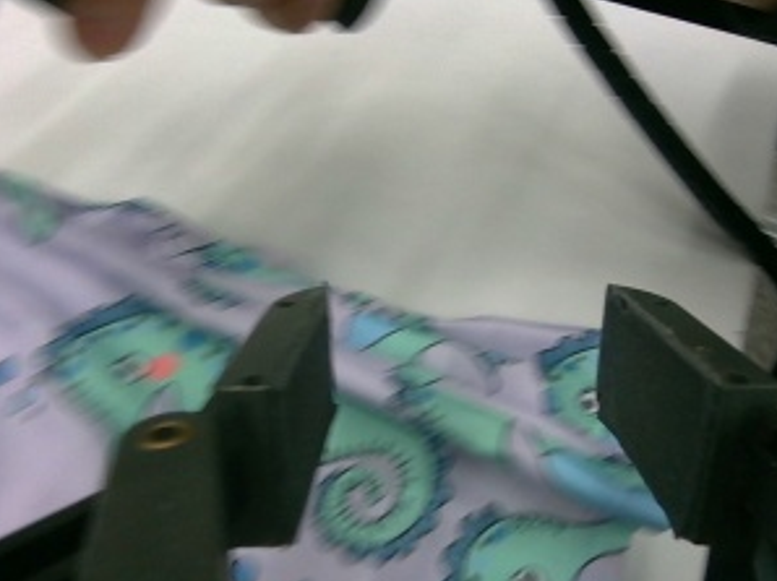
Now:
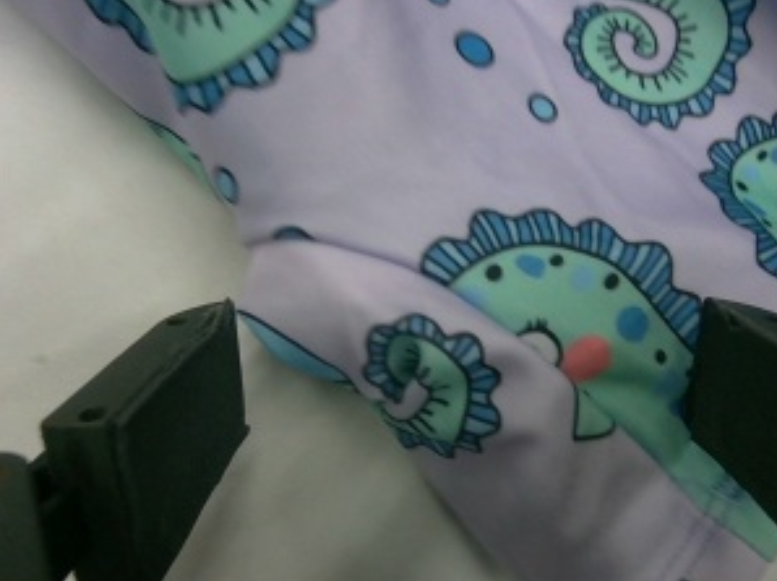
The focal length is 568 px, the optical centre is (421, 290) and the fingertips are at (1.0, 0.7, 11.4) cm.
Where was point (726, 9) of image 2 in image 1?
[429, 437]
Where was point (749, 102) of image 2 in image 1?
[465, 503]
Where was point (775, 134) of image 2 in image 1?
[492, 520]
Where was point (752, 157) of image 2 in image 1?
[478, 547]
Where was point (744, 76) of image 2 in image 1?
[456, 484]
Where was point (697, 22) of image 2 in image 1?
[410, 454]
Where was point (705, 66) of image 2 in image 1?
[422, 489]
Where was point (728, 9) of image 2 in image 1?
[431, 436]
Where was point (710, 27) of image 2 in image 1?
[420, 455]
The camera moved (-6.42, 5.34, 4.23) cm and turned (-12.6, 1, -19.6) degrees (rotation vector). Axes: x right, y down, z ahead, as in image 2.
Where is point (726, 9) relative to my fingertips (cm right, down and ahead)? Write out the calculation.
Match in image 1: (429, 437)
Lens distortion: small
With the camera's turn undone = (429, 437) rotated by (12.6, -1, 19.6) degrees = (392, 304)
Parallax in x = 392 − 726 = -334 px
Pixels from centre = 392 − 421 = -29 px
Depth = (focal length × move right − pixels from centre × move ahead) / parallax = (568 × (-6.42) − (-29) × 4.23) / (-334) = (-3646.56 − (-122.67)) / (-334) = -3523.89 / (-334) = 10.6 cm
Right of the camera = (x − centre x) × depth / focal length = (726 − 421) × 10.6 / 568 = 5.7 cm
Down from the camera = (y − centre y) × depth / focal length = (9 − 290) × 10.6 / 568 = -5.2 cm
Offset = (right, down, depth) − fingertips = (5.7, -5.2, 10.6) − (1.0, 0.7, 11.4) = (4.7, -5.9, -0.8) cm
Between the fingers? no
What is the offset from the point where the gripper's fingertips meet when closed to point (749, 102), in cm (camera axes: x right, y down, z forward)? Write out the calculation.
Match in image 1: (465, 503)
Lens distortion: small
With the camera's turn undone = (465, 503) rotated by (12.6, -1, 19.6) degrees = (404, 372)
Parallax in x = 404 − 749 = -345 px
Pixels from centre = 404 − 421 = -17 px
Depth = (focal length × move right − pixels from centre × move ahead) / parallax = (568 × (-6.42) − (-17) × 4.23) / (-345) = (-3646.56 − (-71.91)) / (-345) = -3574.65 / (-345) = 10.4 cm
Right of the camera = (x − centre x) × depth / focal length = (749 − 421) × 10.4 / 568 = 6.0 cm
Down from the camera = (y − centre y) × depth / focal length = (102 − 290) × 10.4 / 568 = -3.4 cm
Offset = (right, down, depth) − fingertips = (6.0, -3.4, 10.4) − (1.0, 0.7, 11.4) = (5.0, -4.1, -1.0) cm
Between the fingers? no
